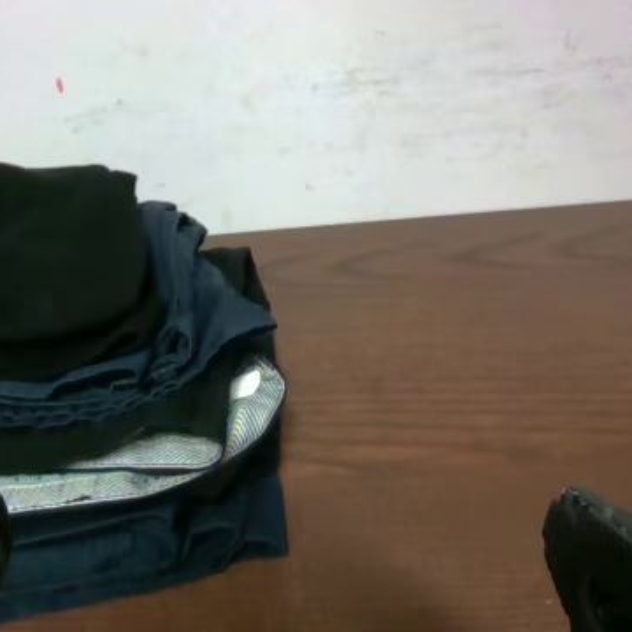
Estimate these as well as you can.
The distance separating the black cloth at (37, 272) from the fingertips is 25.8 cm.
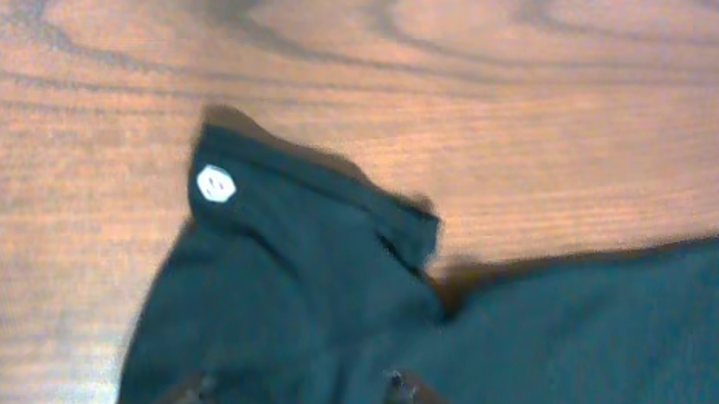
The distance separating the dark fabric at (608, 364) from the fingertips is 32.1 cm.
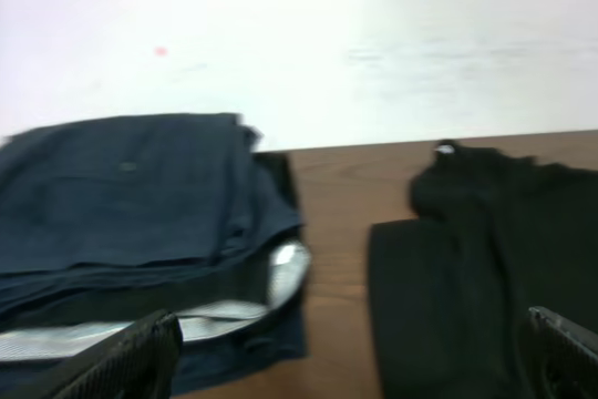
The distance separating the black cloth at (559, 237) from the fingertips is 35.9 cm.
